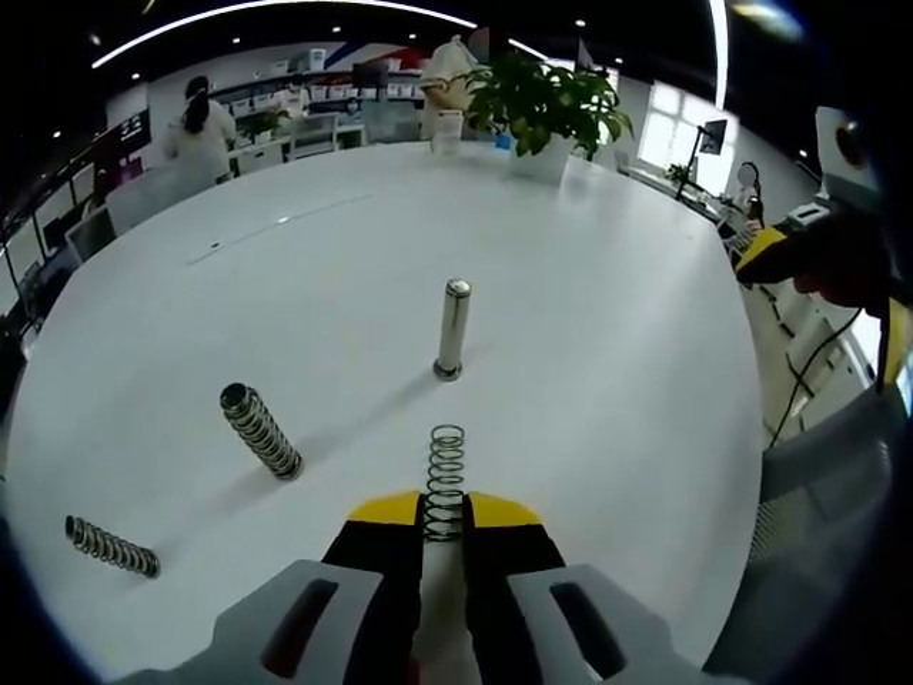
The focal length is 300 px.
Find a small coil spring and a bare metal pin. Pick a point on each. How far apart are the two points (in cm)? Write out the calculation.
Small coil spring: pixel (444, 465), depth ≈ 13.4 cm
Bare metal pin: pixel (452, 328), depth ≈ 14.8 cm
Offset in the image plane ≈ 6.4 cm
Depth offset = 14.8 − 13.4 = 1.4 cm
Total distance = √(offset in the image plane² + depth offset²) = √(6.4² + 1.4²) = 6.6 cm
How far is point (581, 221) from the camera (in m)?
0.408
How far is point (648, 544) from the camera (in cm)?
10.5
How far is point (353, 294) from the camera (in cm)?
21.9
